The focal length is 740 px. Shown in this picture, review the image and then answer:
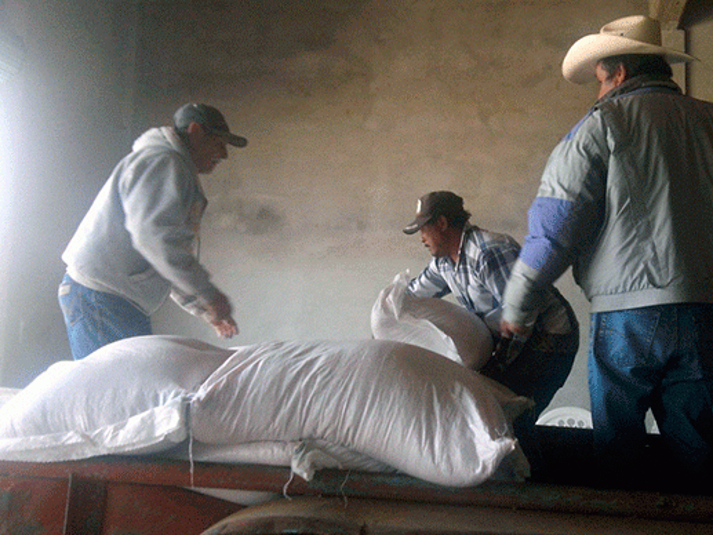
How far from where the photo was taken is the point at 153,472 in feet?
4.92

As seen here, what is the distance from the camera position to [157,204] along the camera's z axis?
2531 millimetres

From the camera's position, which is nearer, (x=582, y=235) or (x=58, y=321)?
(x=582, y=235)

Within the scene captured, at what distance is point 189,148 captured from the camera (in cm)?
281

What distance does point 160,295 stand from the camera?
2696 millimetres

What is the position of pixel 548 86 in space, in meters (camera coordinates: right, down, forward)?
(1.38, -1.31, 5.29)

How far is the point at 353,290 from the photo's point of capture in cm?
545

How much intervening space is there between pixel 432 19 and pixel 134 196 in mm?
3702

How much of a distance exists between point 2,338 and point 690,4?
16.5 ft

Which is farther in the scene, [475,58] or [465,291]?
[475,58]

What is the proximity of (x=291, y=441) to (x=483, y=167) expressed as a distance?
13.4 ft

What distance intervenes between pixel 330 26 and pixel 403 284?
12.3ft

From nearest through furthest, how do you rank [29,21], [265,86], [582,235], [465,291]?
[582,235] < [465,291] < [29,21] < [265,86]

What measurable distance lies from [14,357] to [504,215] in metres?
3.36

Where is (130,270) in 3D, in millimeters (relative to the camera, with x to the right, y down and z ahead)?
(-794, 12, 2613)

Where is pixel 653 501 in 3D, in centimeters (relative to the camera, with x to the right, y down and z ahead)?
(56, 44, 138)

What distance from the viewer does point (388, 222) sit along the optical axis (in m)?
5.45

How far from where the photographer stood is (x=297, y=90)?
18.8 ft

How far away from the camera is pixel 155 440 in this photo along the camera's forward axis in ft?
4.93

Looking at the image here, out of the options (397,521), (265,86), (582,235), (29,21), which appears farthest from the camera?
(265,86)

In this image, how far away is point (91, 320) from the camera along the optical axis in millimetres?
2561

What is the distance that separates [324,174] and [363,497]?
4321mm

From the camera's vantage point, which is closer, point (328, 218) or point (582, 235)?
point (582, 235)
